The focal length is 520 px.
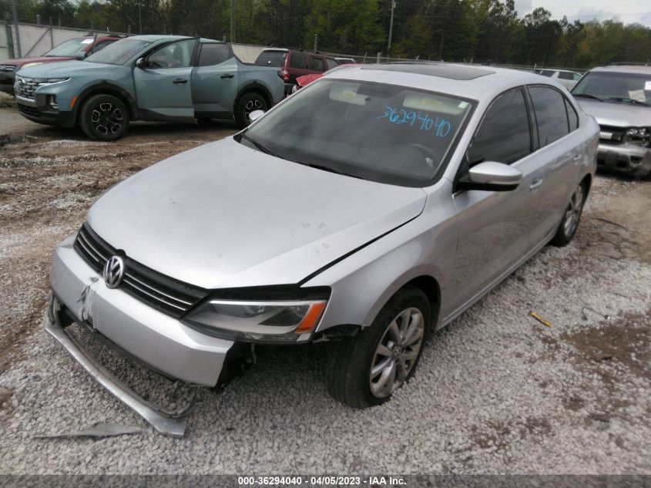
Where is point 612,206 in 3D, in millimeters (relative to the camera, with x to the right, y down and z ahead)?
(3891, -513, 7004)

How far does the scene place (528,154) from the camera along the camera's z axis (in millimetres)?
3717

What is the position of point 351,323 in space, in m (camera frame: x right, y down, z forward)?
(0.12, 0.35, 2.27)

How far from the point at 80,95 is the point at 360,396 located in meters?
7.48

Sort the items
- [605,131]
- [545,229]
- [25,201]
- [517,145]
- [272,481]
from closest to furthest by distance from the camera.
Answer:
[272,481] < [517,145] < [545,229] < [25,201] < [605,131]

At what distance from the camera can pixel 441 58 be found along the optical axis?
248 feet

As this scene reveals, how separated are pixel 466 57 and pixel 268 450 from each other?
267 feet

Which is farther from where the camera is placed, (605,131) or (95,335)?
(605,131)

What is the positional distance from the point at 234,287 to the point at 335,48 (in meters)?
71.4

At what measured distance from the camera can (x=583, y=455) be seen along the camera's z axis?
2.56 meters

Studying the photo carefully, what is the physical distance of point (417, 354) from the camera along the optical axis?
2.88 meters

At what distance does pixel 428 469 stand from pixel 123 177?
5.31 metres

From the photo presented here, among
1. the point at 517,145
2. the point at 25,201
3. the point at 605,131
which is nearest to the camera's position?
the point at 517,145

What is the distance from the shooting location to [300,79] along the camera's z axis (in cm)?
1138

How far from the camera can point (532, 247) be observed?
13.8 feet

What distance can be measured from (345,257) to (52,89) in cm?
744

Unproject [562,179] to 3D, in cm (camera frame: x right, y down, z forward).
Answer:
(197, -54, 427)

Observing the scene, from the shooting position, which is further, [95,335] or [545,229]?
[545,229]

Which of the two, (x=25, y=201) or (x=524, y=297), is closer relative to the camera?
(x=524, y=297)

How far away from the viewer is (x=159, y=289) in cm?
223

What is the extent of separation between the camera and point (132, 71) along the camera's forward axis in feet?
28.2

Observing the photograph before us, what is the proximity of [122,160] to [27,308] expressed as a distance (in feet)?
14.0

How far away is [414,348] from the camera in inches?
112
